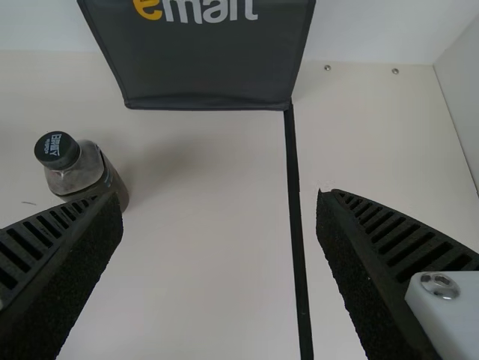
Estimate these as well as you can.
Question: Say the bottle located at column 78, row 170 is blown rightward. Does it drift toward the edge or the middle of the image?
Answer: The middle.

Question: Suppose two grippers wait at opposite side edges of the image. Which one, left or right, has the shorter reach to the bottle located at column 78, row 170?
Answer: Left.

